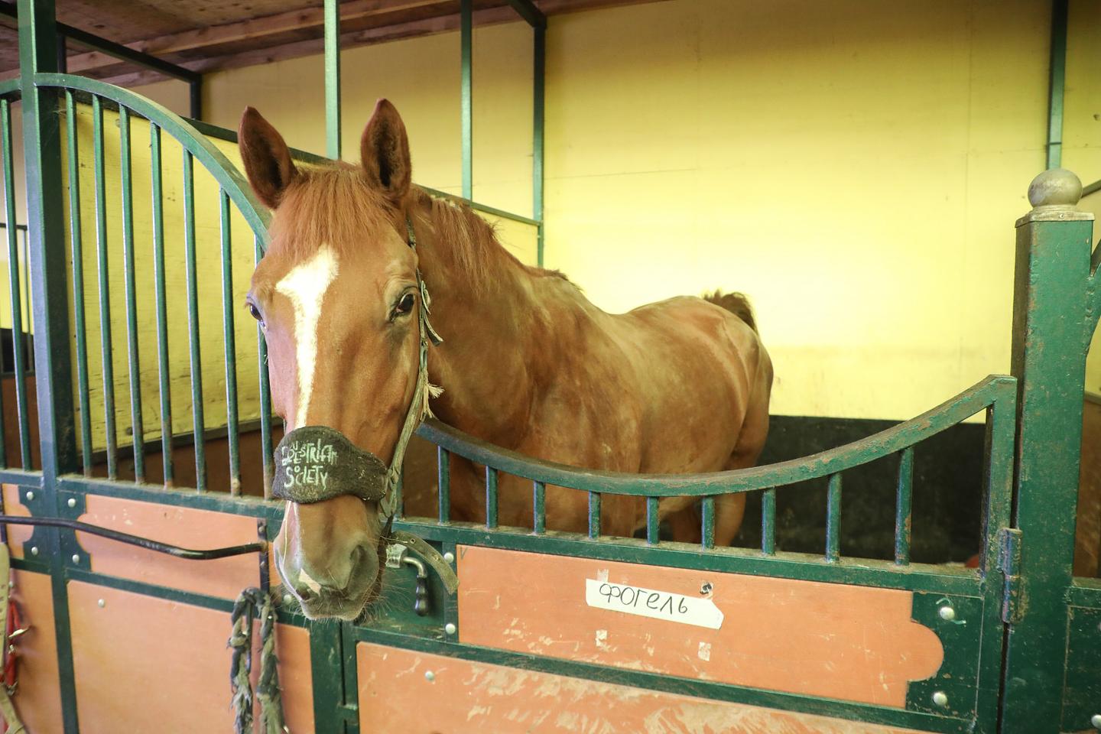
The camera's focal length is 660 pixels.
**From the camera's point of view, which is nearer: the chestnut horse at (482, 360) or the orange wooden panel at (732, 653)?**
The closer one is the orange wooden panel.

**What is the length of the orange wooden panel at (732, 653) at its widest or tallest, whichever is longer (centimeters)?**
71.0 centimeters end to end.

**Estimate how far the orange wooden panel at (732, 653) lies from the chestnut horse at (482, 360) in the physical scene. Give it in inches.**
26.1 inches or so.

